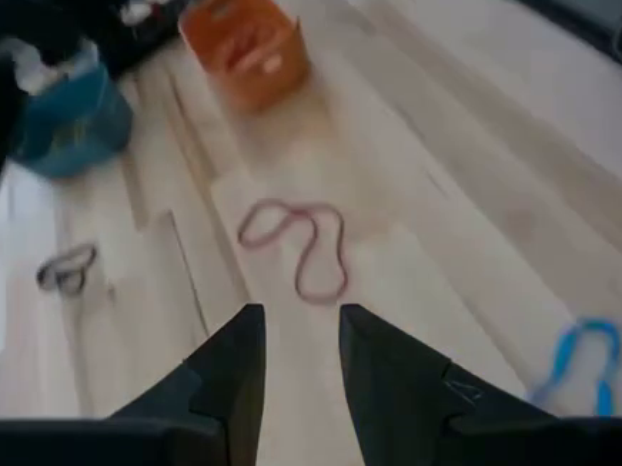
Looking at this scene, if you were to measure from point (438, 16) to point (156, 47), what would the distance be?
37.0cm

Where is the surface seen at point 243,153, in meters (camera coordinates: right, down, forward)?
(-0.068, -0.078, 0.452)

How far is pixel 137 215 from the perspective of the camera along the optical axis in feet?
1.513

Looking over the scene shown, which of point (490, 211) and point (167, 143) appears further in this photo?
point (167, 143)

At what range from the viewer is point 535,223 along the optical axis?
32.0cm

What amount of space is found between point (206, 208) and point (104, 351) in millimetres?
158

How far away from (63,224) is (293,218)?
28.7cm

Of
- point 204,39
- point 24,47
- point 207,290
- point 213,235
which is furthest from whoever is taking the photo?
point 204,39

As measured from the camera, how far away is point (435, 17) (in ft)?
1.483

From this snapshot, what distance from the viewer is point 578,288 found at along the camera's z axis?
0.290m

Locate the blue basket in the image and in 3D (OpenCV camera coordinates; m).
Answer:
(60,113), at (-0.330, -0.158, 0.577)

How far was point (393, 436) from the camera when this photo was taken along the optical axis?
7.5 centimetres

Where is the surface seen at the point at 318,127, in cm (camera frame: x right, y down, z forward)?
(0.6, -9.8, 43.4)

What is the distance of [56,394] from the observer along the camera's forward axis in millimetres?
382

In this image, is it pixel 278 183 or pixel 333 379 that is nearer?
pixel 333 379

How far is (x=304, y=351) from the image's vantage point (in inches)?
12.91

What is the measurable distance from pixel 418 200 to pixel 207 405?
317mm

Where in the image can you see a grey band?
(66,270)

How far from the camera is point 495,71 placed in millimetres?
395
